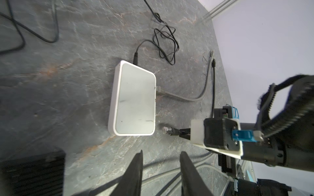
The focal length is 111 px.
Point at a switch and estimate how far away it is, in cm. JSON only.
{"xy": [136, 100], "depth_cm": 17.2}
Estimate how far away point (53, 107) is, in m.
0.12
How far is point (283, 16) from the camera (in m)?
0.49
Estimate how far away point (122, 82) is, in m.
0.16
